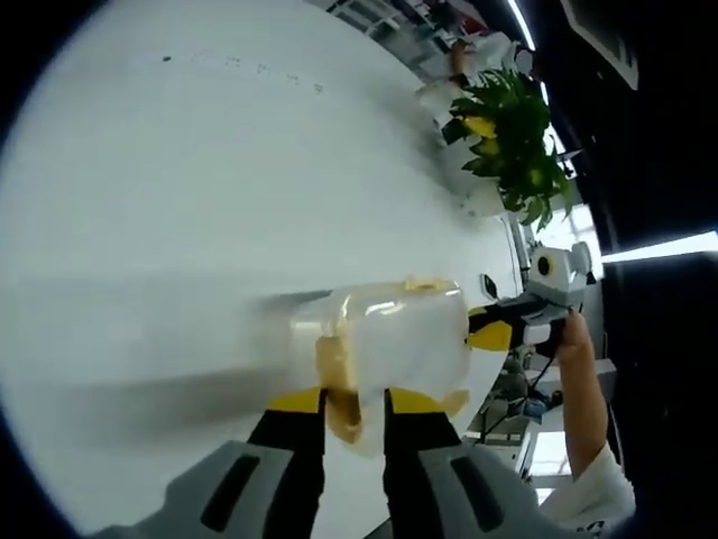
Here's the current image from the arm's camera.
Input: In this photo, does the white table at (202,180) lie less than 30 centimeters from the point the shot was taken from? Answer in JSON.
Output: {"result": true}
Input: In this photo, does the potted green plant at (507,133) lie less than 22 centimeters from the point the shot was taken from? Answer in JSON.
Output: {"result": false}
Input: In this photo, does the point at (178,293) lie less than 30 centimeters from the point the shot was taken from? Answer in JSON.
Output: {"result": true}
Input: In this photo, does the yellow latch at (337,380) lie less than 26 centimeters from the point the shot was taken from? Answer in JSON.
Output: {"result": true}
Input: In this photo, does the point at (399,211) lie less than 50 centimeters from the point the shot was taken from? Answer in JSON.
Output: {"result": true}
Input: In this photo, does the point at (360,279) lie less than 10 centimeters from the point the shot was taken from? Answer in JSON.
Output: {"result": false}
